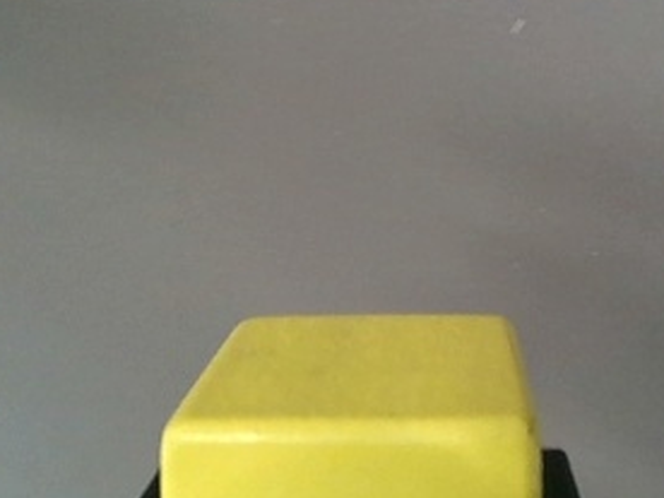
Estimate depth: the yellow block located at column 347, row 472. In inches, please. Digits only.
5.0
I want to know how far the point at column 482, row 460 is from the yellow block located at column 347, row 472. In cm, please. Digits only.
1.8
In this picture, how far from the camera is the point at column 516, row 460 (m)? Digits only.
0.124
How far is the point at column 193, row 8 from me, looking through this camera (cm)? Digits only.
38.1
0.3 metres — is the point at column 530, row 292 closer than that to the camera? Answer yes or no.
No.
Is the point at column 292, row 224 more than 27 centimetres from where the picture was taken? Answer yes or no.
Yes.
